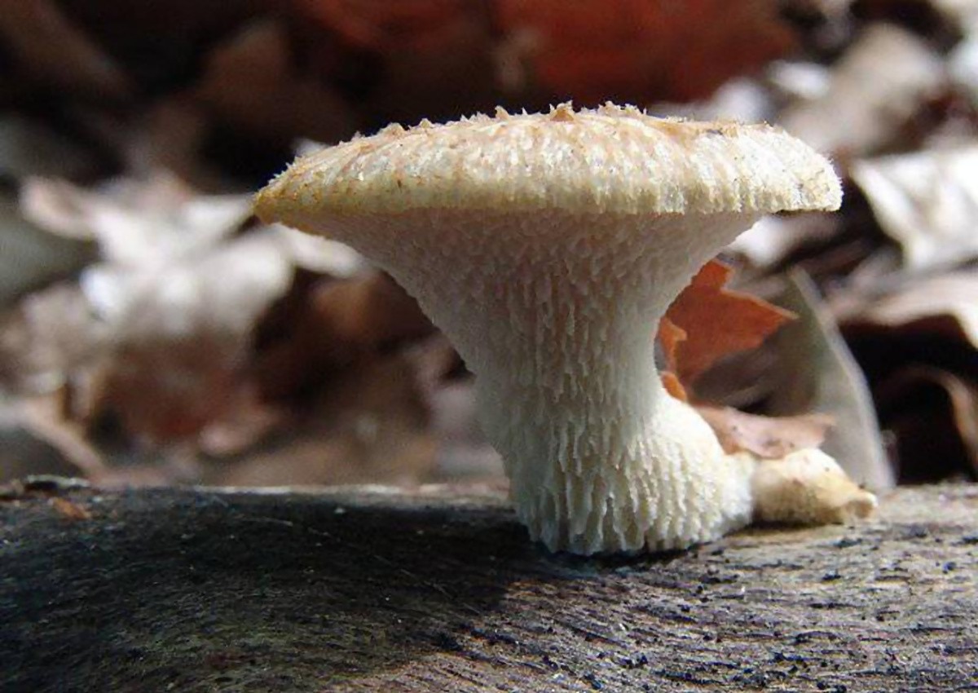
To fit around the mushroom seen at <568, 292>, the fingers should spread 1.3 inches.
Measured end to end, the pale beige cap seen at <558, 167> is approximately 1.4 inches.
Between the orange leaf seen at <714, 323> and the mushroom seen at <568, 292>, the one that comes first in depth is the mushroom.
